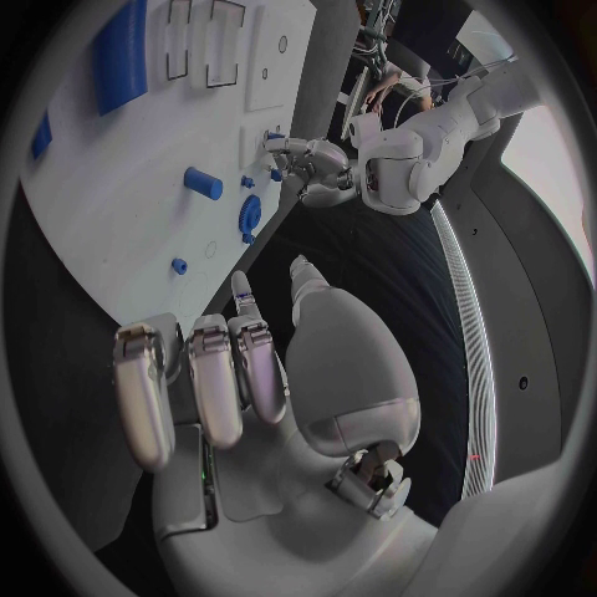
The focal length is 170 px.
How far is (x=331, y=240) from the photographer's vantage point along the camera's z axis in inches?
41.59

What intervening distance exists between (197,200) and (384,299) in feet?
3.64

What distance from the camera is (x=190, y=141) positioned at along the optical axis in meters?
0.11

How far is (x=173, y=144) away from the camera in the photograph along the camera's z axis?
92 millimetres

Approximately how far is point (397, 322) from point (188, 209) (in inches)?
45.38

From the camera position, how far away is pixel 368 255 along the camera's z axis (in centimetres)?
112.1

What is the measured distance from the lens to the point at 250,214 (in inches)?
10.91

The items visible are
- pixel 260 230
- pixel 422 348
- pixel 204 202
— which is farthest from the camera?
pixel 422 348

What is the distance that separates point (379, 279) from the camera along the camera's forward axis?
41.78 inches

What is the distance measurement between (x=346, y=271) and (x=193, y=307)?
906mm

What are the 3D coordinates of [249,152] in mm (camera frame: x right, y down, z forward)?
(-63, -166, 197)

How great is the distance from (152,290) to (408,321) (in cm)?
127.9

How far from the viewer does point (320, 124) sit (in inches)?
17.00

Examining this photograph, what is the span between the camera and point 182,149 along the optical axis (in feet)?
0.34

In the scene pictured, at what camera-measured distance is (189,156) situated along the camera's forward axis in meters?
0.11

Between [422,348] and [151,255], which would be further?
[422,348]

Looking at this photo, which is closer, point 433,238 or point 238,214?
point 238,214

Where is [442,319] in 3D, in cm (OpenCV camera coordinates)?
(130.7, 14.4, 112.5)

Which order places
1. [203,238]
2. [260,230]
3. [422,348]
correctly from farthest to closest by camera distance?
1. [422,348]
2. [260,230]
3. [203,238]

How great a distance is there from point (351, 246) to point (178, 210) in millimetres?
1111

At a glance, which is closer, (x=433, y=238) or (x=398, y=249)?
(x=398, y=249)

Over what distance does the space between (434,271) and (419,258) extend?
254 millimetres

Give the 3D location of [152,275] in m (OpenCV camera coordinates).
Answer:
(-0.138, -0.018, 0.127)
